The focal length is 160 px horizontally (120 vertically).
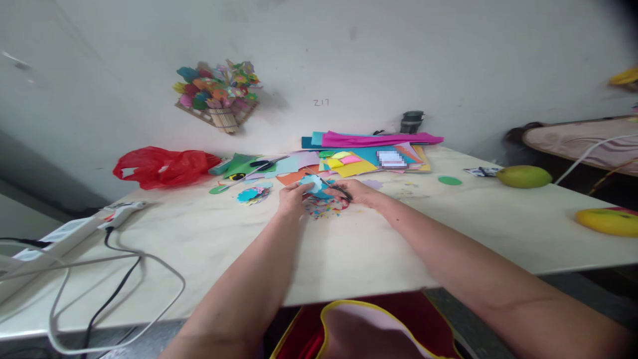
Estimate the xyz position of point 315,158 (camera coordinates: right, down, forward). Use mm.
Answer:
(7, -106, 628)

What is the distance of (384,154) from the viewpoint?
0.589 meters

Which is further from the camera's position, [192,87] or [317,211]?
[192,87]

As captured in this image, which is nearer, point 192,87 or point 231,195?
point 231,195

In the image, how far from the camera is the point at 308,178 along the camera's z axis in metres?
0.366

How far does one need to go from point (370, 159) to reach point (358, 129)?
0.897 feet

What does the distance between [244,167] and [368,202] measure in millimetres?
518

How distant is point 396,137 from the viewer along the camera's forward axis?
2.306 feet

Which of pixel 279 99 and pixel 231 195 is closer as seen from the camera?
pixel 231 195

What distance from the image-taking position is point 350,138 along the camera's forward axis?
70.7 cm

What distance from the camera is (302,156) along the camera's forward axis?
0.653 meters

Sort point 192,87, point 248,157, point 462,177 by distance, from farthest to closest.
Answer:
1. point 248,157
2. point 192,87
3. point 462,177

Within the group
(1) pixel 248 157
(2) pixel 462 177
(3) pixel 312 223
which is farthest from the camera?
(1) pixel 248 157

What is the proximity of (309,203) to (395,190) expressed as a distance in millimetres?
231

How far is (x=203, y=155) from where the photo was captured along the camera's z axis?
0.603 meters

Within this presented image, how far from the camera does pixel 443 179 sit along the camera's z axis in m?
0.436

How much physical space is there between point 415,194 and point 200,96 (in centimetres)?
78.8

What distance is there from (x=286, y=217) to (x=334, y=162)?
1.122 ft

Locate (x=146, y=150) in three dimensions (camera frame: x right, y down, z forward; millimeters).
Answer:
(-596, -131, 556)

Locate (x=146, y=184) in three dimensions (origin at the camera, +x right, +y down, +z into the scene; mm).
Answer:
(-569, 32, 529)

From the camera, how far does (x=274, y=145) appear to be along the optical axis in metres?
0.765

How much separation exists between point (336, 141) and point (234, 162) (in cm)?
47.6

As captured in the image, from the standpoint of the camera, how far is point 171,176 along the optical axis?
1.711 feet
